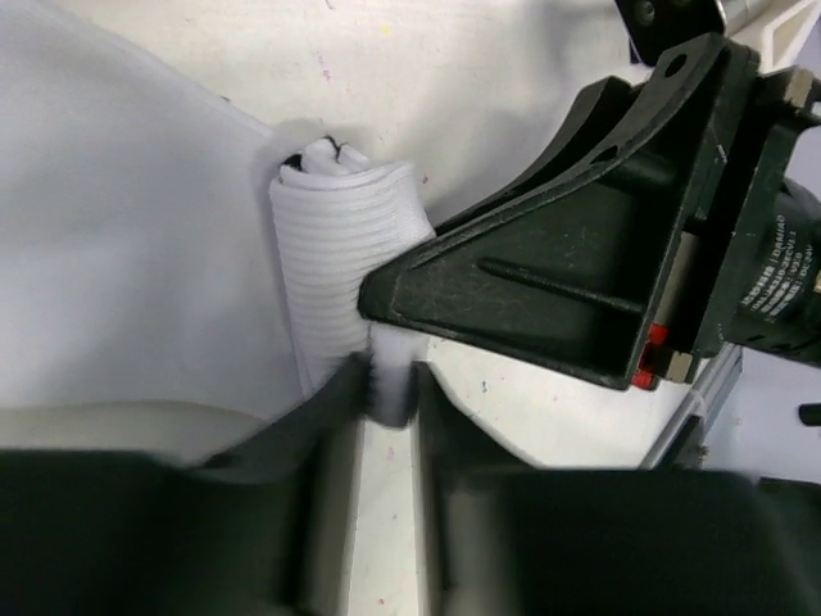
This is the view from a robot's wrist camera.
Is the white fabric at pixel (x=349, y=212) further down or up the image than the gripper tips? up
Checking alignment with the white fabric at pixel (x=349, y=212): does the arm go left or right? left
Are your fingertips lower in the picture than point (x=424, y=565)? no
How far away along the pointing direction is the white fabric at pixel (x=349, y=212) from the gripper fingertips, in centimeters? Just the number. 2.6
